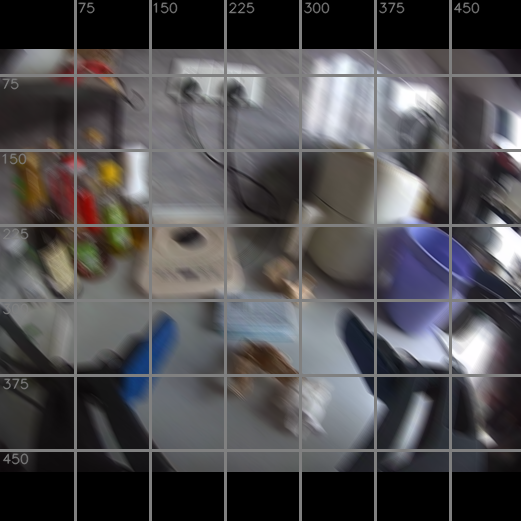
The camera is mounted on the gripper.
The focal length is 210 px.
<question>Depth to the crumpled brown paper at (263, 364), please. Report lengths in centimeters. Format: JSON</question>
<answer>{"value_cm": 22.5}</answer>
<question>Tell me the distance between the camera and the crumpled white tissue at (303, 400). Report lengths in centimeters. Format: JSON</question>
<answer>{"value_cm": 19.1}</answer>
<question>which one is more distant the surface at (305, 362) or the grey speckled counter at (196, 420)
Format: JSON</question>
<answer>{"value": "surface at (305, 362)"}</answer>
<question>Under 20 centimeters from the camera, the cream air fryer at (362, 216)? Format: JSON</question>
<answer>{"value": false}</answer>
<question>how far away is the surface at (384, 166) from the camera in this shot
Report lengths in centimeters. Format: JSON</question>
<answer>{"value_cm": 26.8}</answer>
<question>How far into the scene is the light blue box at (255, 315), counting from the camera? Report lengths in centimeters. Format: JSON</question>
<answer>{"value_cm": 28.6}</answer>
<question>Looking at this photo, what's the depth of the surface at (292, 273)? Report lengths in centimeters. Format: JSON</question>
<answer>{"value_cm": 41.2}</answer>
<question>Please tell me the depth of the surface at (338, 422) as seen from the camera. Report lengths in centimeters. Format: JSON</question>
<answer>{"value_cm": 18.6}</answer>
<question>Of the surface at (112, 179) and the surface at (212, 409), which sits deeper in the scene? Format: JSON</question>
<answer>{"value": "surface at (112, 179)"}</answer>
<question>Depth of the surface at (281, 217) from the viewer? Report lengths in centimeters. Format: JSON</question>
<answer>{"value_cm": 53.3}</answer>
